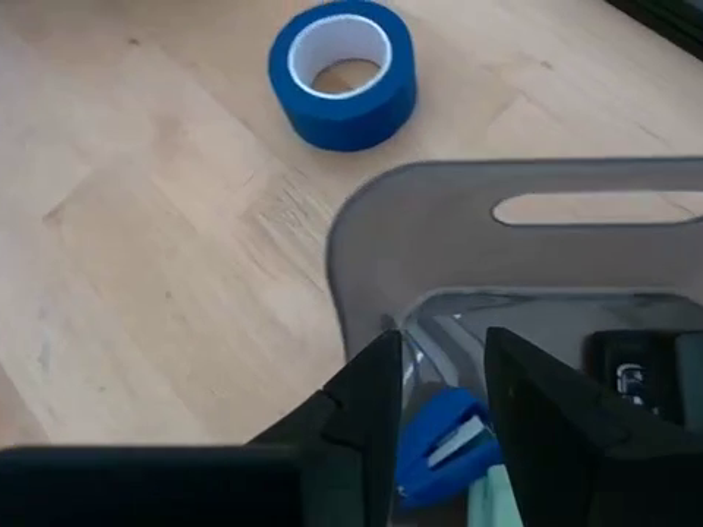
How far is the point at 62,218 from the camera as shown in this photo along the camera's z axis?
0.722ft

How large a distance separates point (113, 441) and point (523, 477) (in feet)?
0.53

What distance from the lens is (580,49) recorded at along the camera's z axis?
7.92 inches

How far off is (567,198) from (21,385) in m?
0.23

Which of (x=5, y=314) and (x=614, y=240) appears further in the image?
(x=5, y=314)

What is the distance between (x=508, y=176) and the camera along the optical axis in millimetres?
104

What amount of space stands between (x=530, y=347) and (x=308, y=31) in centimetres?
16.6

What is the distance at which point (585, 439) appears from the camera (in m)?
0.06

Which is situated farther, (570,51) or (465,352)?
(570,51)

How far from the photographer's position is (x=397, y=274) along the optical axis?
0.15m

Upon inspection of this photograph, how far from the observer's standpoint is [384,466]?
0.235 ft

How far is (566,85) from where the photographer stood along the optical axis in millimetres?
197

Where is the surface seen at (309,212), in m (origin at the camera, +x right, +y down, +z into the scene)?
(-0.017, -0.021, 0.199)

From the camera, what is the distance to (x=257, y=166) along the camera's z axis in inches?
8.32

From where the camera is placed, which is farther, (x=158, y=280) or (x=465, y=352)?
(x=158, y=280)

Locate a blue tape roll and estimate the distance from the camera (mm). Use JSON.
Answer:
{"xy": [343, 72], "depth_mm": 217}

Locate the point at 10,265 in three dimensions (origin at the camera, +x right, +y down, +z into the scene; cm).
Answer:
(-14.6, 0.1, 21.7)

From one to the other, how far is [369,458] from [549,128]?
0.574 feet

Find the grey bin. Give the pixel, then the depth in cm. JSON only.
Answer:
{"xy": [586, 251], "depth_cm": 13.4}
